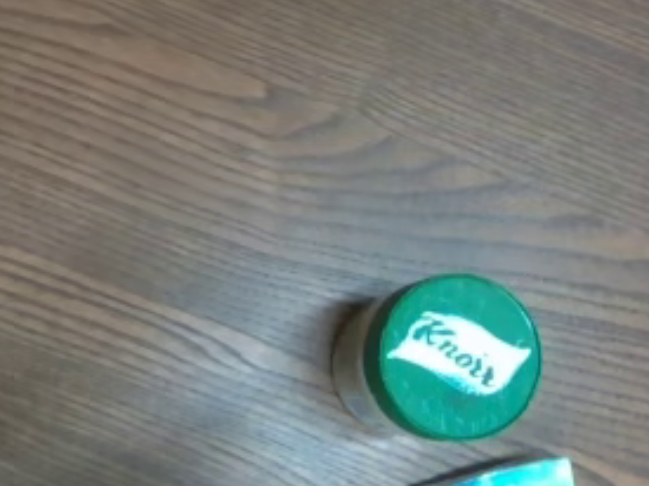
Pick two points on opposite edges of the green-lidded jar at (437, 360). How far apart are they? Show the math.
Real size ≈ 6.3 cm
Endpoints: (437, 277), (437, 439)
Size in the image = 439 - 277 = 162 px
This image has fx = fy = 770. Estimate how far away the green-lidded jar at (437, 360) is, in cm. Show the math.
Distance from the camera = focal length * real size / size in the image = 770 * 6.3 / 162 = 29.9 cm
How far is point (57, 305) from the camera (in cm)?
36.7
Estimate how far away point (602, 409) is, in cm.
38.9
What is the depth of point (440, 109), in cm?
39.2
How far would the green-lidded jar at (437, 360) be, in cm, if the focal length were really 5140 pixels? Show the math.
Distance from the camera = focal length * real size / size in the image = 5140 * 6.3 / 162 = 199.9 cm
